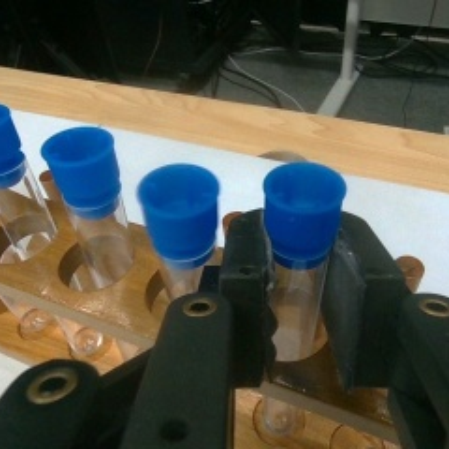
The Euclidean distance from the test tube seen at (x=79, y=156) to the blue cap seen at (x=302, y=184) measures 56 mm.
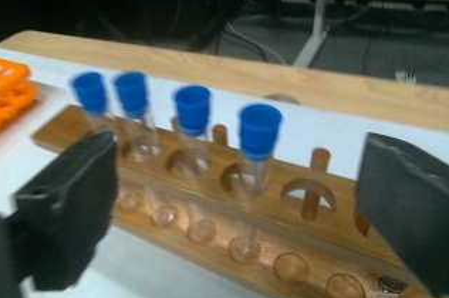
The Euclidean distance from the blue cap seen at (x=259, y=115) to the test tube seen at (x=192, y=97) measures 31 mm.
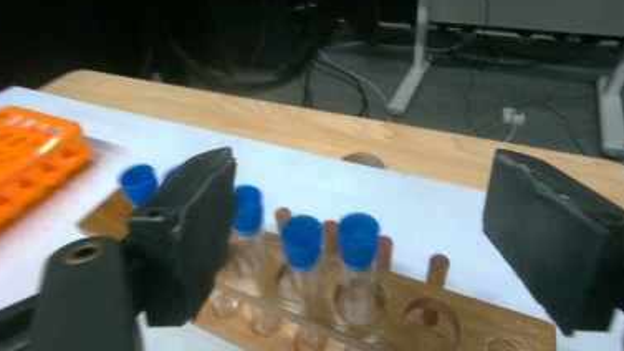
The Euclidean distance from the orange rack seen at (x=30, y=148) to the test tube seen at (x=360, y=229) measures 349 mm.
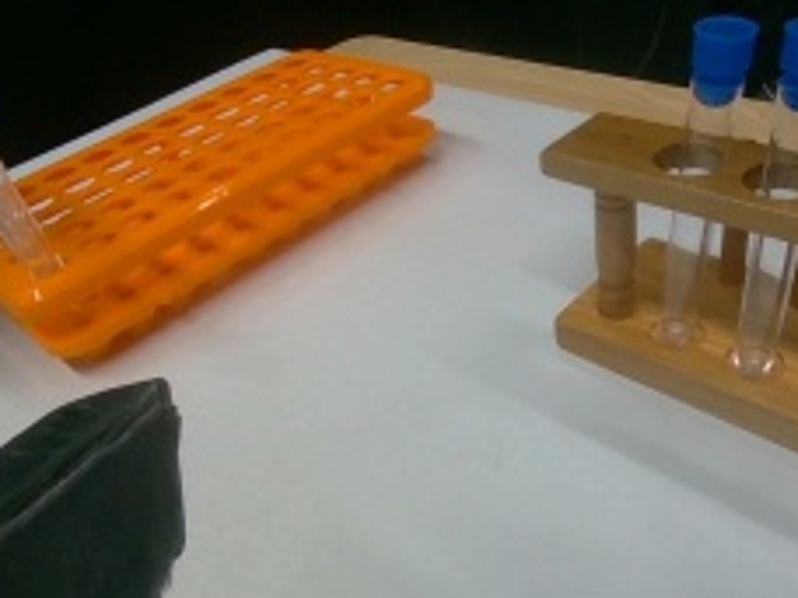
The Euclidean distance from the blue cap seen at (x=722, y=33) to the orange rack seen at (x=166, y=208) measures 253 mm.
